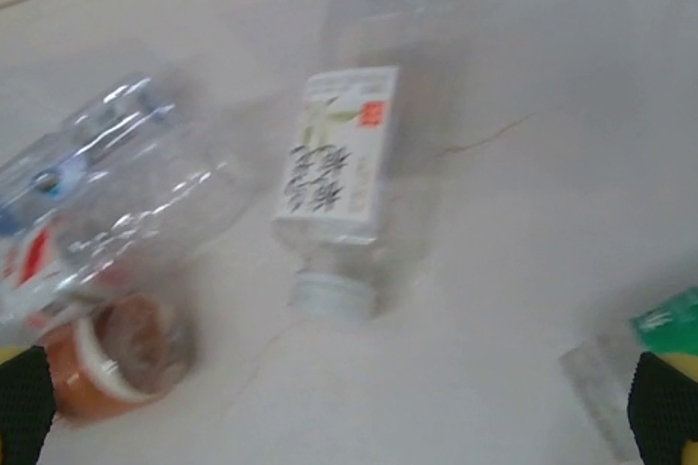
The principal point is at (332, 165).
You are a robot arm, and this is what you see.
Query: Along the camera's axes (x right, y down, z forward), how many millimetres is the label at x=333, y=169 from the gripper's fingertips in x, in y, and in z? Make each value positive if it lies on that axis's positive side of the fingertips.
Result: (-1, -32, 194)
